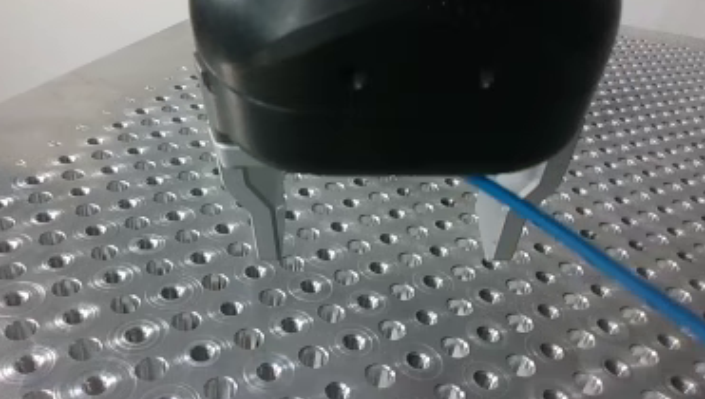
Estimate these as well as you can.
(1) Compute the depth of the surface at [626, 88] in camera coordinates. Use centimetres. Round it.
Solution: Somewhere near 45cm.
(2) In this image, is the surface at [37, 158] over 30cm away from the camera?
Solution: no
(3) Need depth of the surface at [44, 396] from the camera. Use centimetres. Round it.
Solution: Roughly 14cm from the viewpoint.
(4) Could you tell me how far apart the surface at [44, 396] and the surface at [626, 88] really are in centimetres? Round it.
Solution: Close to 44cm.
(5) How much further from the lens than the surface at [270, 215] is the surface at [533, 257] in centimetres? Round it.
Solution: The surface at [533, 257] sits 6cm further back.
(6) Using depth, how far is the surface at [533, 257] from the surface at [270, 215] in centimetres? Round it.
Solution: Around 11cm, point to point.
